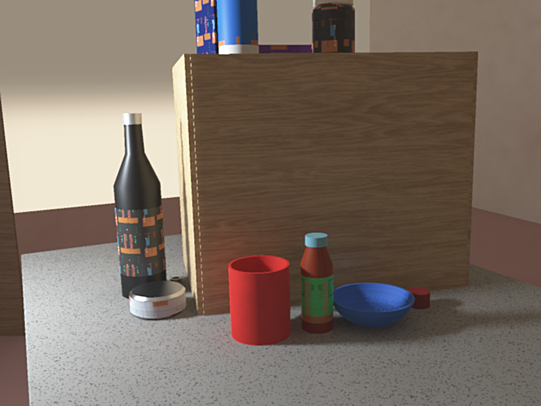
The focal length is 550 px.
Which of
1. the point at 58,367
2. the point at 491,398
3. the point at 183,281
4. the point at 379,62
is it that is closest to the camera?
the point at 491,398

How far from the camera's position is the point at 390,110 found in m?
0.83

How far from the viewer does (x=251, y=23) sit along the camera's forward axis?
2.617 ft

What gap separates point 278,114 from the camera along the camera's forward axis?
0.80 m

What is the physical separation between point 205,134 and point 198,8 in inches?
12.56

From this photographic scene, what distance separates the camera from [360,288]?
2.750 ft

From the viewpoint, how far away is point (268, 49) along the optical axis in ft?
3.32

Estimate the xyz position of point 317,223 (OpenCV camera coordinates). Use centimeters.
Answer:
(7.2, 3.2, 83.8)

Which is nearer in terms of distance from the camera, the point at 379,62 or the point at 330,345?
the point at 330,345

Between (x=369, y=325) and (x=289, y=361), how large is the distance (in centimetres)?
13.7

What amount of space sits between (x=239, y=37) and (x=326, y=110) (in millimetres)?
164

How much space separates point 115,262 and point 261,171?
0.47 meters

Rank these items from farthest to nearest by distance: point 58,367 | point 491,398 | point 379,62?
point 379,62, point 58,367, point 491,398

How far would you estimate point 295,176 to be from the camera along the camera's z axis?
0.82m

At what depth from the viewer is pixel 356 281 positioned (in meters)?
0.87

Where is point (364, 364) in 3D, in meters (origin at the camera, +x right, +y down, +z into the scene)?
(0.113, 0.194, 0.660)

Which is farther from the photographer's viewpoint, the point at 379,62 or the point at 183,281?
the point at 183,281

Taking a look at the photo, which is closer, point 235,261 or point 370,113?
point 235,261

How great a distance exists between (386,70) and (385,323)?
37.0cm

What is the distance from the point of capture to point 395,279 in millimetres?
885

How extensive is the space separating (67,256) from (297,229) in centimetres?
58.6

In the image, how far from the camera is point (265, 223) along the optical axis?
2.687 ft

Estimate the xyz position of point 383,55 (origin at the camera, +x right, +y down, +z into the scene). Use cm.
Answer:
(16.9, -21.9, 81.5)
